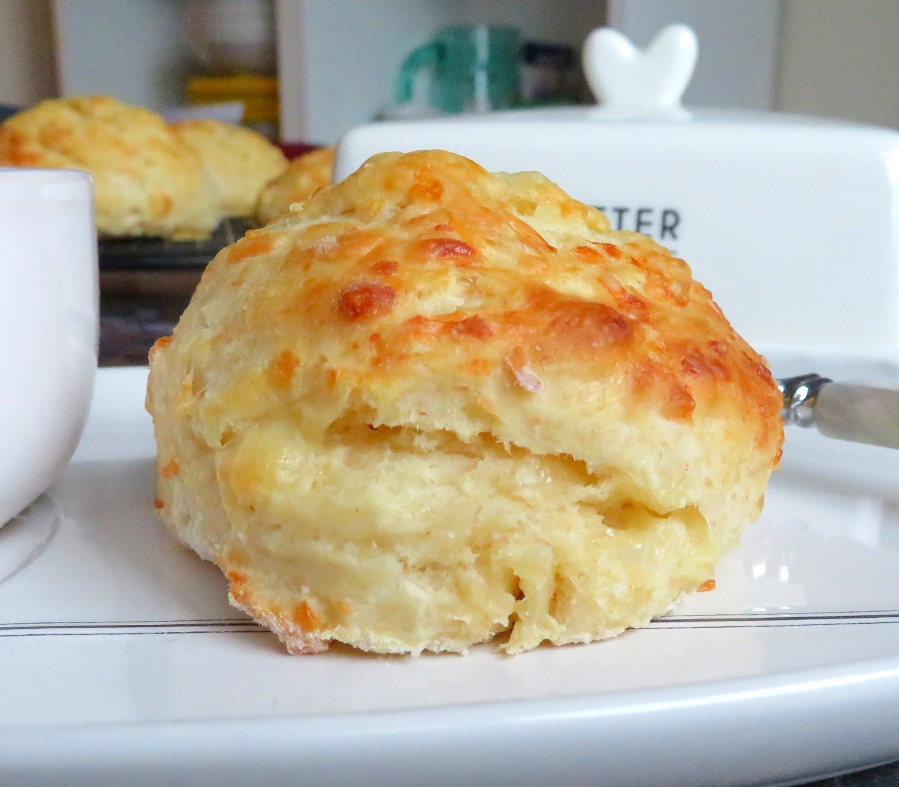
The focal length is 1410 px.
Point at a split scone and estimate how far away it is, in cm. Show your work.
Location: (457, 416)
Edges: (146, 402), (780, 434)
Apparent size = √((780 − 146)² + (434 − 402)²) = 635 px
Actual size ≈ 8.0 cm
Distance = focal length × actual size / apparent size = 1410 × 8.0 / 635 = 17.8 cm
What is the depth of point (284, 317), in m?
0.18
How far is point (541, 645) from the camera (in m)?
0.18
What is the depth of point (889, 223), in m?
0.26
